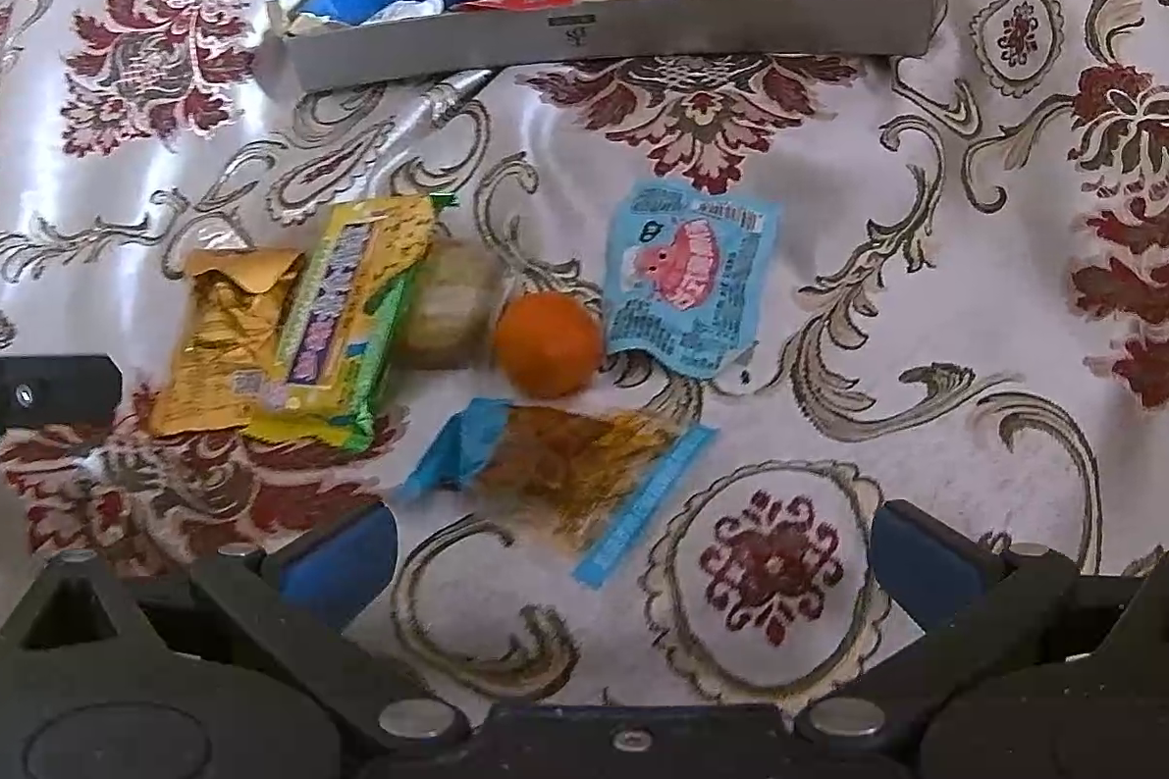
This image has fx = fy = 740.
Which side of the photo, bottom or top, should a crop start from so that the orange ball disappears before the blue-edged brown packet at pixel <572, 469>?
top
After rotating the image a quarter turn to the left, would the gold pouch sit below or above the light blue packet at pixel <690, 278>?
below
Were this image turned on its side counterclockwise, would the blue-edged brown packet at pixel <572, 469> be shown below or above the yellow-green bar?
above
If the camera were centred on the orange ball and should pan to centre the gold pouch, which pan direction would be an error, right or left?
right
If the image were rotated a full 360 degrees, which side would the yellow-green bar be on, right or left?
left
